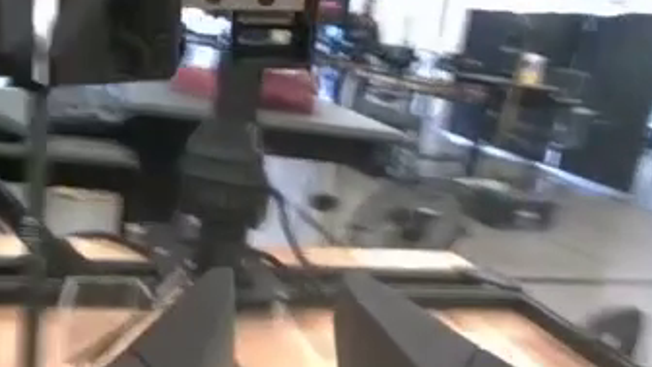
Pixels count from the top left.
Operator: More than 400 millimeters between the camera and the spot at pixel (297, 265)?
Robot: Yes.
Operator: Camera distance of the spot at pixel (416, 218)?
Robot: ~3057 millimeters.
Operator: What depth would a depth sensor at the camera report for the spot at pixel (70, 366)?
Robot: ~484 millimeters.
Operator: Which is nearer to us in this shot, the spot at pixel (284, 156) or the spot at pixel (402, 88)?
Robot: The spot at pixel (284, 156).
Operator: What's the straight distance from the spot at pixel (297, 265) over to the spot at pixel (503, 119)?
Robot: ~4458 millimeters.
